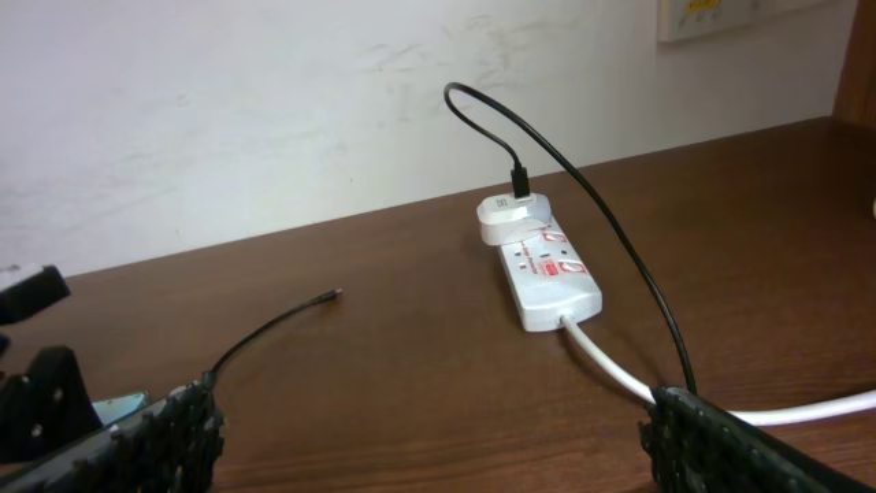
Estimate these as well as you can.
Sideways distance, fingertips to the white adapter near x=512, y=218, in inches?
Answer: Right 2.8 in
Current distance from fingertips to the white elongated power strip, in inches?
Answer: 10.9 in
how far in front of the tool tip is the white adapter near x=512, y=218, along the approach
Measure in inches.
Answer: 12.5 in
